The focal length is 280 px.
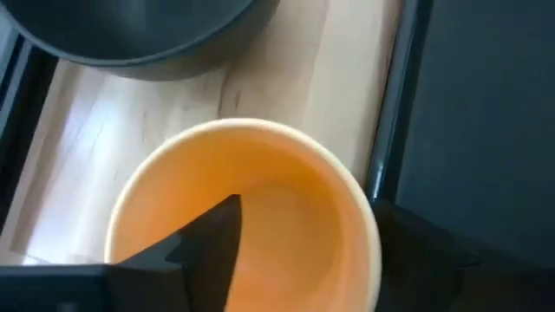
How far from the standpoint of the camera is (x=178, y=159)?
0.095 meters

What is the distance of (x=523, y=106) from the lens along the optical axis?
0.536 feet

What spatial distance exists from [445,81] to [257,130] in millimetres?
141

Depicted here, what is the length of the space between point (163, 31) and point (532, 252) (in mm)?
261

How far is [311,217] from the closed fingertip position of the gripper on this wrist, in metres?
0.030

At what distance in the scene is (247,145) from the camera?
10.0 cm

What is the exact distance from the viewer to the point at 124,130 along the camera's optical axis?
0.629 feet

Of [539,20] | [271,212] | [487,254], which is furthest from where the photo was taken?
[539,20]

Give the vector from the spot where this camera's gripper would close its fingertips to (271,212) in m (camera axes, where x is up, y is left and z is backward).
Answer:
(-0.008, 0.014, -0.032)

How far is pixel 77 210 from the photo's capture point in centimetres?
19.0

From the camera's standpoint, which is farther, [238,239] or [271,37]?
[271,37]

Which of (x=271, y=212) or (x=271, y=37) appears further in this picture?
(x=271, y=37)

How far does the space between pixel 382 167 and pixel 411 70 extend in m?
0.062

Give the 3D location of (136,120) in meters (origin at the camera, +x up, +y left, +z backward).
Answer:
(0.026, 0.098, -0.191)

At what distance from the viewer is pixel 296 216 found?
0.141 meters

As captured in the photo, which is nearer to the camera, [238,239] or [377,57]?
[238,239]

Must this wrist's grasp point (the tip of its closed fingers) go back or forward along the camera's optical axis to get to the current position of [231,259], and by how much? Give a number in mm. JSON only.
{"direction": "back", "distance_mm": 21}

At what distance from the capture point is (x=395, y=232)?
83 mm

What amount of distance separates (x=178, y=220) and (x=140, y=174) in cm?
2.9

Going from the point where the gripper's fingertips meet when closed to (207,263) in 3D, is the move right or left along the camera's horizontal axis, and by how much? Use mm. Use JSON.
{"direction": "left", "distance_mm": 28}

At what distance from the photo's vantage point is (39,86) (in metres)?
0.199

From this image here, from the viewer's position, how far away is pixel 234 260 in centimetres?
9.2

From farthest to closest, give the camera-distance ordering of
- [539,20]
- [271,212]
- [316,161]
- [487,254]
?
1. [539,20]
2. [271,212]
3. [316,161]
4. [487,254]

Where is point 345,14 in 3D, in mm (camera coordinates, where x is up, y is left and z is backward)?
(94, -43, -182)

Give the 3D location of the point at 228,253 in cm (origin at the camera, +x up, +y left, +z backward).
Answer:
(-2.9, 1.6, -8.5)

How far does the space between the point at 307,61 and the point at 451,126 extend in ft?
0.317

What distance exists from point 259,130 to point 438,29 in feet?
0.512
